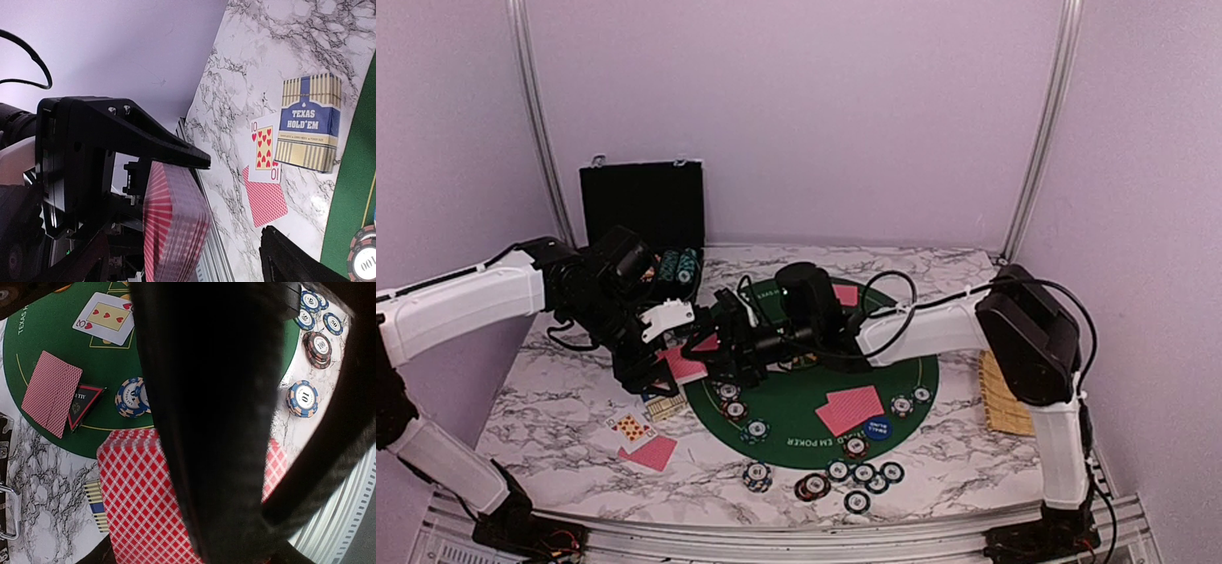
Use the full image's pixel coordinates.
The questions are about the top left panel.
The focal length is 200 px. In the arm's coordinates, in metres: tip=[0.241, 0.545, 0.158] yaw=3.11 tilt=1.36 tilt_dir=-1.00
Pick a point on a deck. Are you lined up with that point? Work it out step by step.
Deck: pixel (176, 232)
Where the gripper would land, going straight down: (185, 242)
Offset right in the picture ≈ 0.029 m (measured parallel to the ground, though from here the point appears left of the landing spot)
Offset up in the picture ≈ 0.004 m
Picture right, in the arm's axes = (cos(yaw), sin(yaw)) = (cos(3.11), sin(3.11)) = (-1.000, 0.032)
Picture up, in the arm's axes = (-sin(yaw), cos(yaw)) = (-0.032, -1.000)
Move = offset right × picture right + offset up × picture up = 0.029 × (-1.000, 0.032) + 0.004 × (-0.032, -1.000) = (-0.029, -0.003) m
Goal = tip + move = (0.241, 0.545) + (-0.029, -0.003) = (0.212, 0.542) m
Length of the move = √((-0.029)² + (-0.003)²) = 0.029 m
Lined up (within 0.02 m)? 0.029 ≥ 0.02, so no
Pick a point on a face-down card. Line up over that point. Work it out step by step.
Face-down card: pixel (266, 198)
Where the gripper would land, going straight down: (185, 242)
Offset right in the picture ≈ -0.086 m (measured parallel to the ground, though from here the point appears right of the landing spot)
Offset up in the picture ≈ 0.042 m
Picture right, in the arm's axes = (cos(yaw), sin(yaw)) = (cos(3.11), sin(3.11)) = (-1.000, 0.032)
Picture up, in the arm's axes = (-sin(yaw), cos(yaw)) = (-0.032, -1.000)
Move = offset right × picture right + offset up × picture up = -0.086 × (-1.000, 0.032) + 0.042 × (-0.032, -1.000) = (0.085, -0.045) m
Goal = tip + move = (0.241, 0.545) + (0.085, -0.045) = (0.326, 0.500) m
Length of the move = √(0.085² + (-0.045)²) = 0.096 m
Already lined up (within 0.02 m)? 0.096 ≥ 0.02, so no
